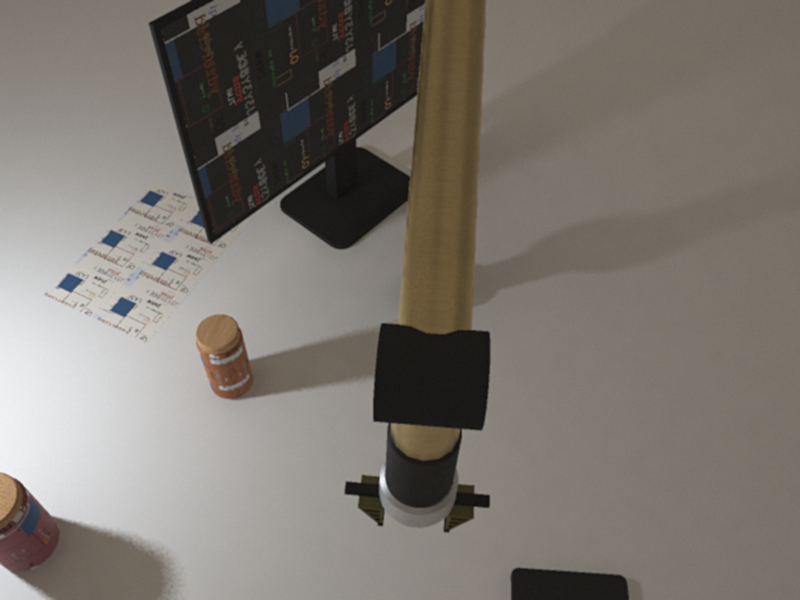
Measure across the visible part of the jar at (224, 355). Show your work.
Physical size ≈ 6.0 cm
Edge pixels: (203, 363), (245, 349)
Apparent size = sqrt((245 - 203)^2 + (363 - 349)^2) = 44 px
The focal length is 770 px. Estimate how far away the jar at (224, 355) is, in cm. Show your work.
Distance from the camera = focal length * physical size / apparent size = 770 * 6.0 / 44 = 105.0 cm
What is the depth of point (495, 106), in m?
1.580
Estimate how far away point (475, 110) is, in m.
0.571
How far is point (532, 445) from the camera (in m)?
1.120
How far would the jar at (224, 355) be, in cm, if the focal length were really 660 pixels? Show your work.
Distance from the camera = focal length * physical size / apparent size = 660 * 6.0 / 44 = 90.0 cm
